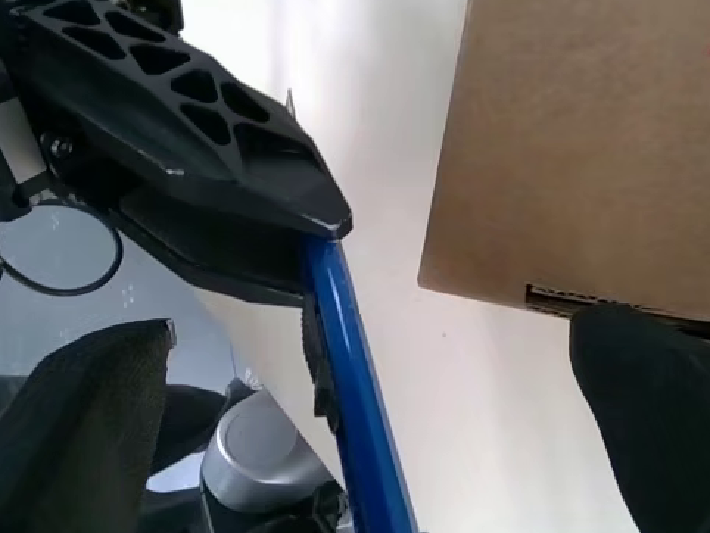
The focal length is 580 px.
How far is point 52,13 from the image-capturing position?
0.384ft

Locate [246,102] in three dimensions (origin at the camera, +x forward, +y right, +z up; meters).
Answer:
(0.114, -0.021, 0.032)

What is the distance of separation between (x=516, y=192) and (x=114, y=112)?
8.2 centimetres

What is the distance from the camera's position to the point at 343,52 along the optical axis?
28.9 centimetres

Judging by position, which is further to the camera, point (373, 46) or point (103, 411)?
point (373, 46)

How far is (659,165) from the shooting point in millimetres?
112

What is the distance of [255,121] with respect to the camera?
0.373 feet

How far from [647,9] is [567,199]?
0.136 ft

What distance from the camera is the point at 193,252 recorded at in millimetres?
127

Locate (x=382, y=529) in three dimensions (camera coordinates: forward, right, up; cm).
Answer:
(8.9, 0.4, -4.1)

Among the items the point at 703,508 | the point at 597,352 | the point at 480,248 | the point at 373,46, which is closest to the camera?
the point at 703,508

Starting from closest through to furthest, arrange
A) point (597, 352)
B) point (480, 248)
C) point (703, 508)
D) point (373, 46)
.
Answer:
point (703, 508) → point (597, 352) → point (480, 248) → point (373, 46)

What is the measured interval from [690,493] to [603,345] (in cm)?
2.8

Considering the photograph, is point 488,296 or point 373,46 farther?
point 373,46

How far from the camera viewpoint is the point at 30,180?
0.431 ft

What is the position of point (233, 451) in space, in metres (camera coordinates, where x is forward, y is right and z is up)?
(0.427, -0.091, -0.138)

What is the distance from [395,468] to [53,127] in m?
0.100

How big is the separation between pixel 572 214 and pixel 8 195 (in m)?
0.124

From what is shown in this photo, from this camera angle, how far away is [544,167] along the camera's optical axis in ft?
0.396

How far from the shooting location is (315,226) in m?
0.104

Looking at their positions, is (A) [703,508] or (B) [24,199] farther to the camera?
(B) [24,199]

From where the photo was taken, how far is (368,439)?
0.097 meters

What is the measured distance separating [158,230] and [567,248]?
0.290 feet
